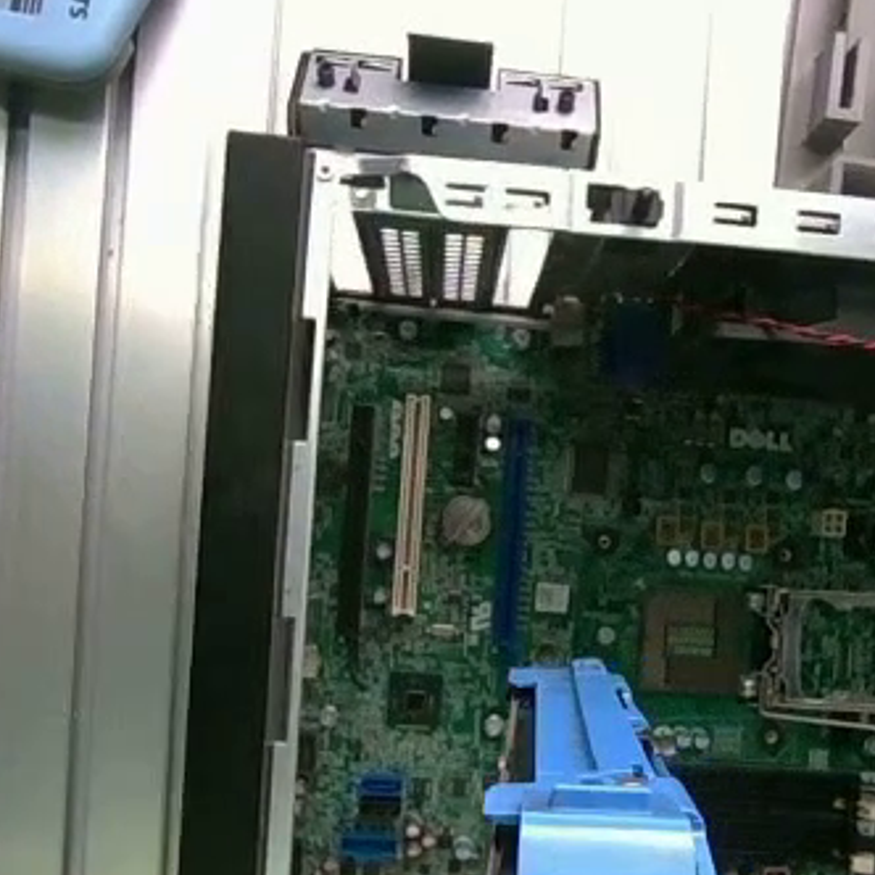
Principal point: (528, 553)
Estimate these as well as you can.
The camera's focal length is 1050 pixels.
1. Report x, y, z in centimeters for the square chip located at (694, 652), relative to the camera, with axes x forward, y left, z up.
42.2, -6.8, -3.9
